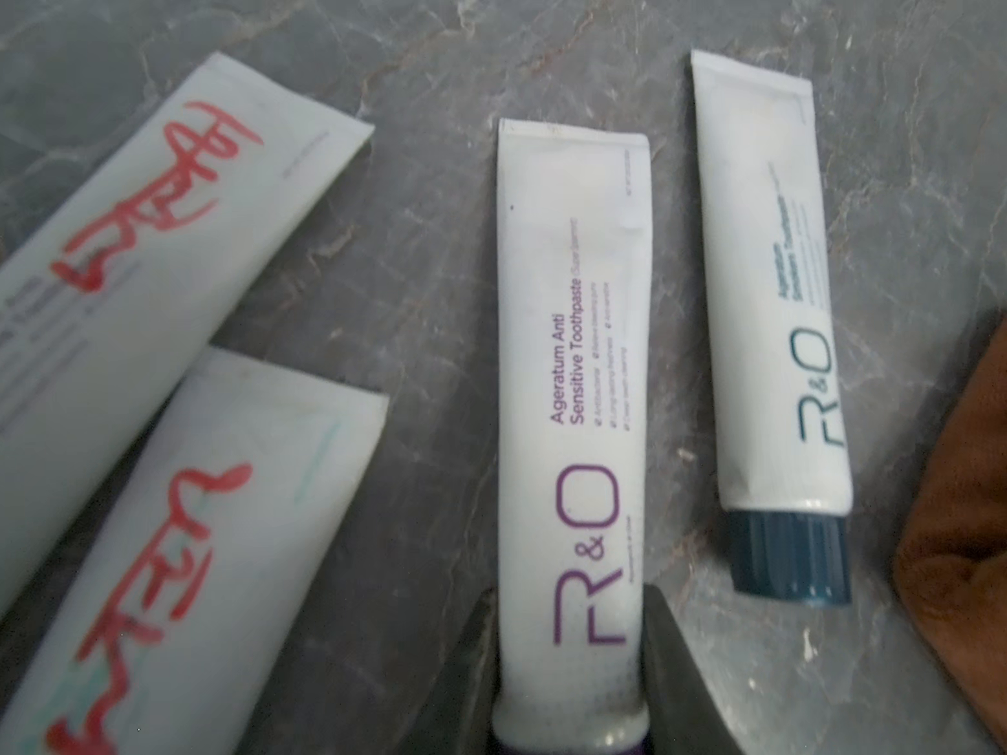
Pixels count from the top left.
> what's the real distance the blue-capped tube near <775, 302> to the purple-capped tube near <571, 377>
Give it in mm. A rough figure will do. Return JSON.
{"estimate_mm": 59}
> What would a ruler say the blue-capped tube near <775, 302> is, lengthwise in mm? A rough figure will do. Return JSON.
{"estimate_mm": 160}
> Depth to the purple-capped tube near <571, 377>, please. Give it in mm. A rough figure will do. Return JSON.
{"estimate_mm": 109}
